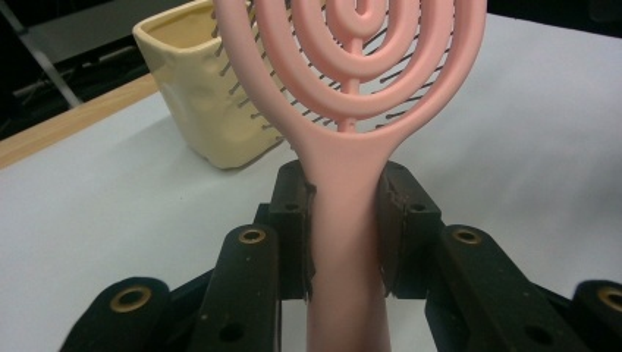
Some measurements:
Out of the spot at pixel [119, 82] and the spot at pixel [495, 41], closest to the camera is the spot at pixel [495, 41].
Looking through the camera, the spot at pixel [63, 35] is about 133 cm away.
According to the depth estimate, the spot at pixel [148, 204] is 26 cm from the camera.
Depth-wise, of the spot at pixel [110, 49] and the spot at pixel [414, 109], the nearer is the spot at pixel [414, 109].
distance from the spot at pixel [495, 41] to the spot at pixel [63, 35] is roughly 163 cm
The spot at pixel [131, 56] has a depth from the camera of 174 cm.
